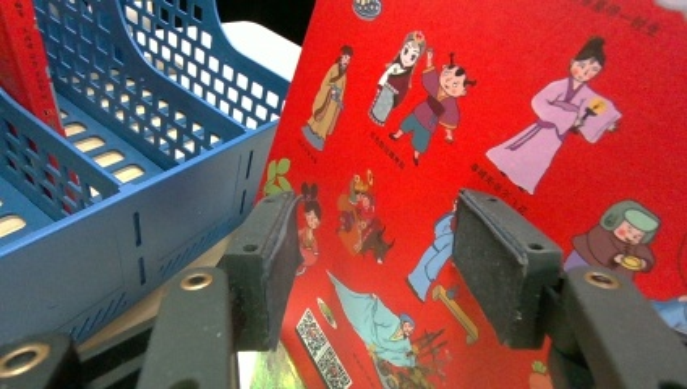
Prompt: What's the distance from my viewpoint to the QR code at (x=323, y=349)?
[A] 63.8 cm
[B] 17.9 cm
[C] 41.8 cm
[D] 27.4 cm
Response: B

Prompt: Of the two, point (x=47, y=182) and point (x=216, y=245), which is closest to the camera?
[A] point (x=216, y=245)
[B] point (x=47, y=182)
Response: B

Prompt: depth of point (x=357, y=20)
[A] 8.5 cm
[B] 26.4 cm
[C] 15.0 cm
Response: C

Prompt: Checking: how far is point (x=169, y=132) from my camera right now?
[A] 59.6 cm
[B] 10.0 cm
[C] 18.1 cm
[D] 32.8 cm
Response: D

Prompt: i need the depth for point (x=64, y=354)
[A] 5.2 cm
[B] 11.0 cm
[C] 2.5 cm
Response: A

Prompt: Let me know the depth of point (x=289, y=342).
[A] 7.2 cm
[B] 11.9 cm
[C] 4.3 cm
[D] 19.9 cm
Response: D

